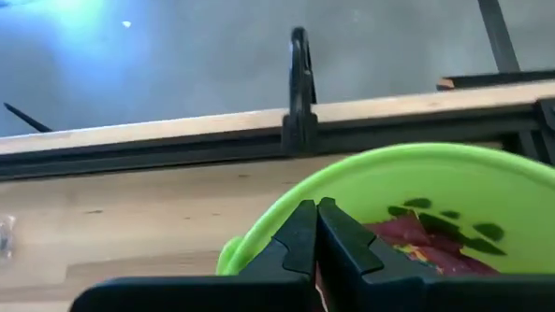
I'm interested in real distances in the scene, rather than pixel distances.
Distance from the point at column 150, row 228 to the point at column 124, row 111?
approximately 1.3 meters
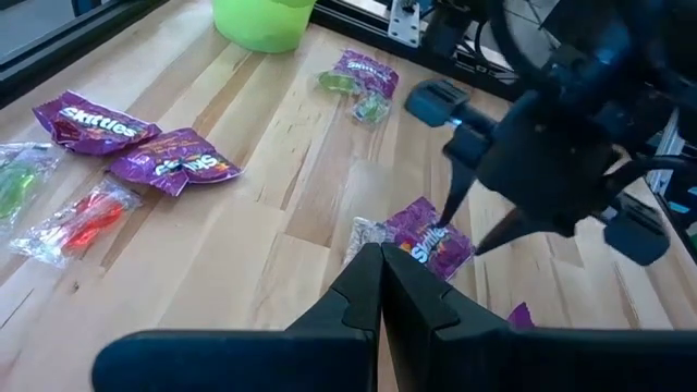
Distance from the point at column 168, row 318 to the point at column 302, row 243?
approximately 0.1 meters
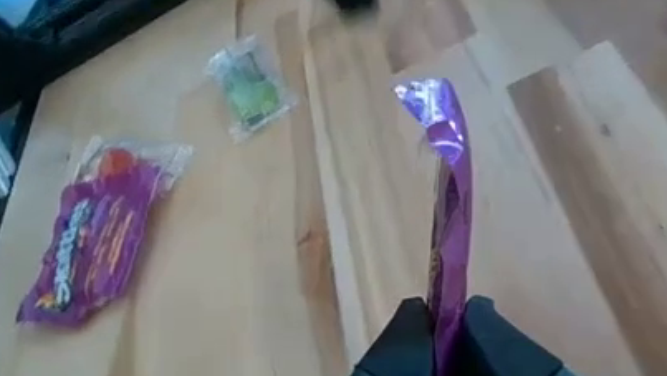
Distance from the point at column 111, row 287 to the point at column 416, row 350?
approximately 0.2 meters
